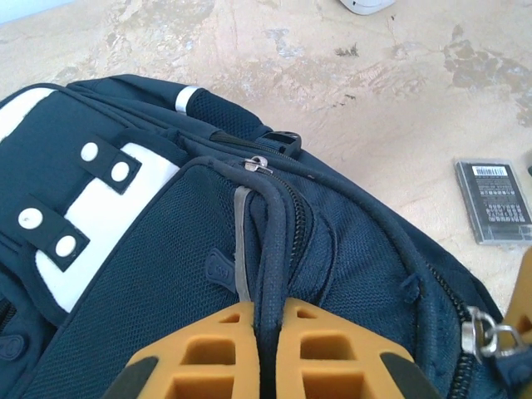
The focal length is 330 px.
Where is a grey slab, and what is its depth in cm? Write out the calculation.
Position in the image: (495, 212)
Endpoints: (466, 210), (524, 193)
Apparent size = sqrt((524 - 466)**2 + (210 - 193)**2) = 60 px
True size ~ 6.2 cm
Depth = focal length * true size / apparent size = 330 * 6.2 / 60 = 34.1 cm
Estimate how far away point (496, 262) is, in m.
0.297
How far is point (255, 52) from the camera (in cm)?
40.4
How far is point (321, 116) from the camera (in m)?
0.364
